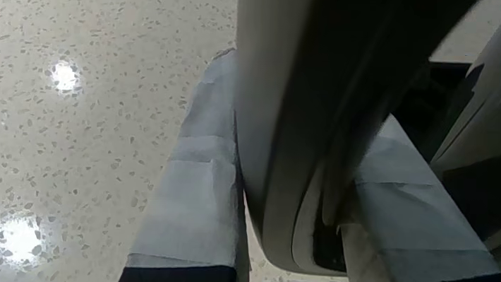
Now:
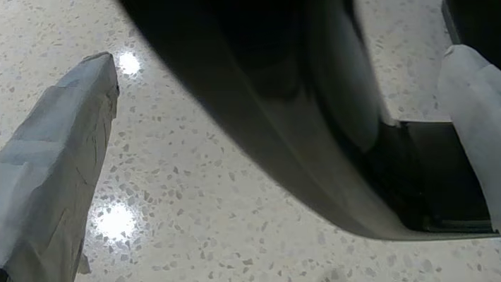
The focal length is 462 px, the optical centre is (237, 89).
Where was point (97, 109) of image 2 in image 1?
on the gripper
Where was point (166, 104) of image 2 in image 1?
out of view
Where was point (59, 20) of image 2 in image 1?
out of view
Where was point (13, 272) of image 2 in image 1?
on the gripper
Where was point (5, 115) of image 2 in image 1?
out of view
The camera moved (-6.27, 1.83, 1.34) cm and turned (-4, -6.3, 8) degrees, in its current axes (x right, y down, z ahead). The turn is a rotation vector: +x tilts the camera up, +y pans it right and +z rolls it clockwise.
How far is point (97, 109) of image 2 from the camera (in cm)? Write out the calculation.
Match in image 1: it moves with the camera, so can't triangulate
Estimated depth ≈ 11.2 cm
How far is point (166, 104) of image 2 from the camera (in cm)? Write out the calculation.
Match in image 1: out of view, so can't triangulate
Estimated depth ≈ 26.0 cm
